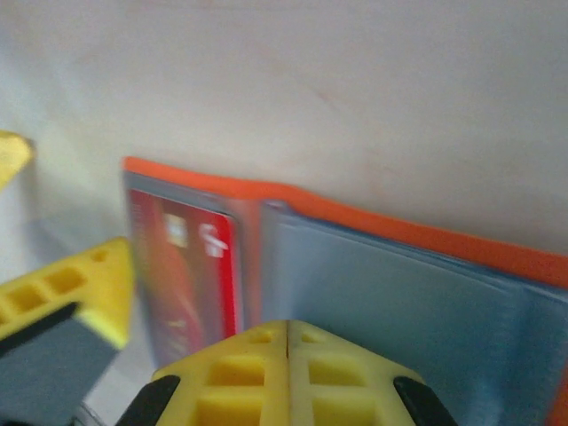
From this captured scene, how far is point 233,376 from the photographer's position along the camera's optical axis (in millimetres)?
74

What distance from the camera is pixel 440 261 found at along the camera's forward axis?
0.072 metres

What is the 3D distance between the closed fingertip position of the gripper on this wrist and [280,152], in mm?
50

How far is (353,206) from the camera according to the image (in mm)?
88

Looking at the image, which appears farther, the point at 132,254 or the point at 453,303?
the point at 132,254

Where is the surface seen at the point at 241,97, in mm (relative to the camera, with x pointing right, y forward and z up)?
(-11, 98, 33)

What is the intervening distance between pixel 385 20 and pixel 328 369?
0.242ft

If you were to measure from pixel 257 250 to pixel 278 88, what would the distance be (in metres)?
0.045

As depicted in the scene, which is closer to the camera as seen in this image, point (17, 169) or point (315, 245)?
point (315, 245)

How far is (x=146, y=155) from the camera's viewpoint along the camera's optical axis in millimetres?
131

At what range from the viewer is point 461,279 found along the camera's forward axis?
7.0 cm

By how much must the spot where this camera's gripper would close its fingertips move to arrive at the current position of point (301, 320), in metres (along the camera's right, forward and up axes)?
(0.004, 0.002, 0.004)

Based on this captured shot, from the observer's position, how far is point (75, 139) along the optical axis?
0.158 m

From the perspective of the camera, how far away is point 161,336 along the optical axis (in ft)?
0.517

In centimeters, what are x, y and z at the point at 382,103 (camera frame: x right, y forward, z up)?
(2.2, 7.7, 2.4)

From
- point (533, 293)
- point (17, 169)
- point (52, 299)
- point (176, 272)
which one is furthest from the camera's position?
point (17, 169)

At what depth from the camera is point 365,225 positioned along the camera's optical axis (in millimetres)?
88

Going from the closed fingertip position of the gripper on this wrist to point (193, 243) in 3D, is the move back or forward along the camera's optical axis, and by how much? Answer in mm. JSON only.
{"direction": "forward", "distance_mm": 27}

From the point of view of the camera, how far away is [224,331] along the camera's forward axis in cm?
12.0

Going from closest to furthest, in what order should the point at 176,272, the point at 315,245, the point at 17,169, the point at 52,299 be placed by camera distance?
the point at 315,245 < the point at 52,299 < the point at 176,272 < the point at 17,169

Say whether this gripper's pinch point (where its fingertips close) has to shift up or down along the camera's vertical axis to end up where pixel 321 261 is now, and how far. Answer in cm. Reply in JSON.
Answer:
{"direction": "up", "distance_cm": 2.2}

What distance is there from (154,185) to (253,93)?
2.23 inches

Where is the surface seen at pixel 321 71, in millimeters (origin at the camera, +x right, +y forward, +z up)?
(9, 83, 34)

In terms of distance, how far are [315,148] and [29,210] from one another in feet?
0.688

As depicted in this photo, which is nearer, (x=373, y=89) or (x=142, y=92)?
(x=373, y=89)

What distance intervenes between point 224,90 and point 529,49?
2.87 inches

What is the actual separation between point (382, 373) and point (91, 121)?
145 millimetres
